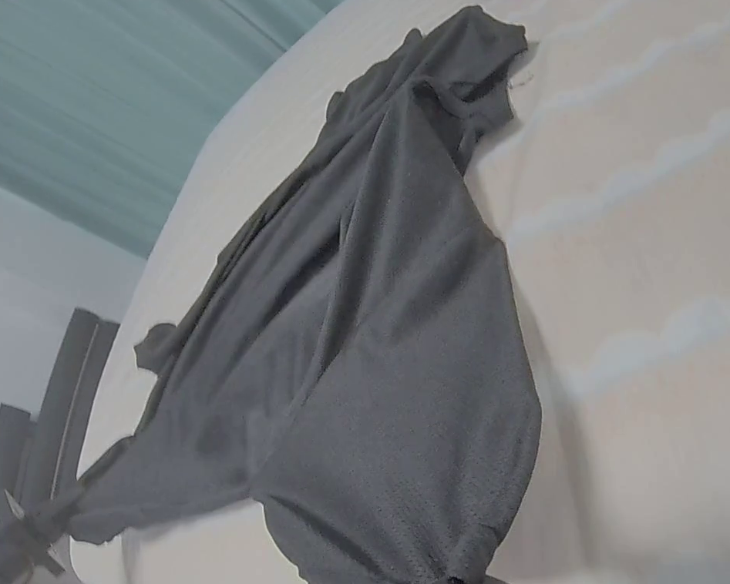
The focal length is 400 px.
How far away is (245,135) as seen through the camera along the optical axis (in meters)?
0.830

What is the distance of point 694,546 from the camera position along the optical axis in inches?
2.73

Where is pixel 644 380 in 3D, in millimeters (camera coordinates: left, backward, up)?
(-88, -104, -26)

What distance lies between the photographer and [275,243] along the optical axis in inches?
14.01

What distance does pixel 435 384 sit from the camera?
14.5cm

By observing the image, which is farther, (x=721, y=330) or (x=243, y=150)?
(x=243, y=150)

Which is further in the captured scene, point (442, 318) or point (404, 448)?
point (442, 318)

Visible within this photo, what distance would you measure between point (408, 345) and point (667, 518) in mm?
116

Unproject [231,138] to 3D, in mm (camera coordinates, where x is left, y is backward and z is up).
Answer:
(328, -972, 374)

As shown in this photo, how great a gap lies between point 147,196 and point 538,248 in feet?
8.057

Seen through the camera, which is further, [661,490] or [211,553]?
[211,553]

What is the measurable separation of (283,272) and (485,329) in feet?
0.666

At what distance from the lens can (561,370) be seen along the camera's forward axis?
0.127 m

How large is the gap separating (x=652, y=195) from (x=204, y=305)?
1.335 ft

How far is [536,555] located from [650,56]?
249mm

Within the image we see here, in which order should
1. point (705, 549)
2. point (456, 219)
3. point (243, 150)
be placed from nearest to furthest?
1. point (705, 549)
2. point (456, 219)
3. point (243, 150)

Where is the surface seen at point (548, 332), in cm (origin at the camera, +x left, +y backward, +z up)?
(-6.8, -13.9, -1.4)

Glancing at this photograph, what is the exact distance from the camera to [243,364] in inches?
11.38

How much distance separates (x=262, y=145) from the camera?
64.8cm

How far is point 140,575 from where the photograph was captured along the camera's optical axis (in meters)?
0.331

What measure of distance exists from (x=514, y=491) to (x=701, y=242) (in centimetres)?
11.0

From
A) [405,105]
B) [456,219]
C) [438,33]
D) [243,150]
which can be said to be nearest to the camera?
[456,219]

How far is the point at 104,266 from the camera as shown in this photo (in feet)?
7.801
